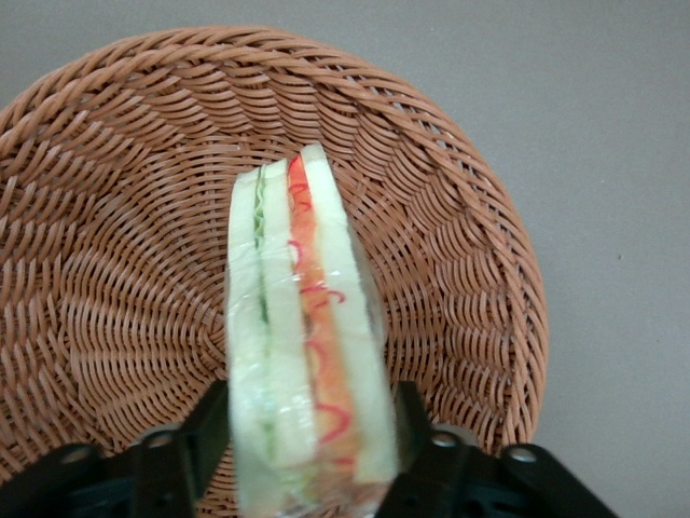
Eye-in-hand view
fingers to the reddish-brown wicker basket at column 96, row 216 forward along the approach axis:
7.6 cm
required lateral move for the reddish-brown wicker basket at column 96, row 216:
left
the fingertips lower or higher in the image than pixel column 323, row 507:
higher
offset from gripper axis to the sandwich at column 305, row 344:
0.2 cm to the left and 3.1 cm up
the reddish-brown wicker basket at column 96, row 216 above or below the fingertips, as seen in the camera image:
above
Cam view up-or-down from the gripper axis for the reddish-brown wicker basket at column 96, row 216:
up
